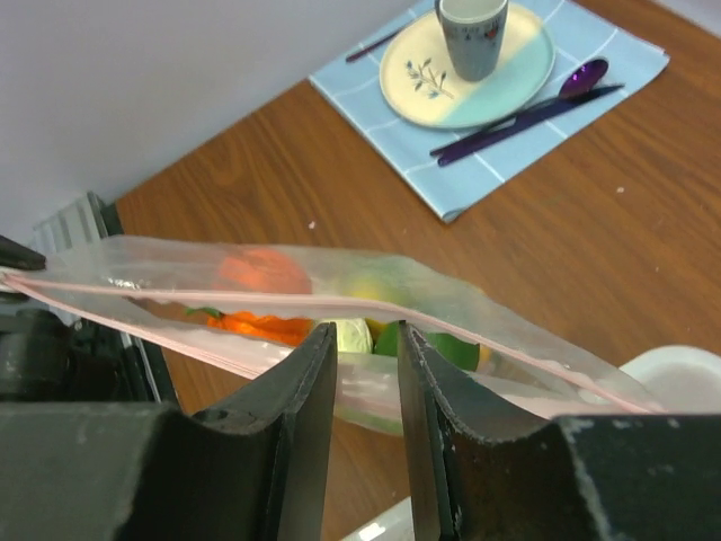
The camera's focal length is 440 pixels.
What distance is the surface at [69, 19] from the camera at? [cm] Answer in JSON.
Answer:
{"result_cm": 46.4}
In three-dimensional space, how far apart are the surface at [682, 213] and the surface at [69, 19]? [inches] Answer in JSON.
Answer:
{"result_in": 25.5}
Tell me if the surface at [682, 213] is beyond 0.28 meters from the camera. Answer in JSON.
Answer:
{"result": true}
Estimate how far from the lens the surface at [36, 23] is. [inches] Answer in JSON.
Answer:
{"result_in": 17.9}
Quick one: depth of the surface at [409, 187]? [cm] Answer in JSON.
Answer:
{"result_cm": 49.7}
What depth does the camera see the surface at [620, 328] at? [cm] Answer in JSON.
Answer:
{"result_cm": 38.2}
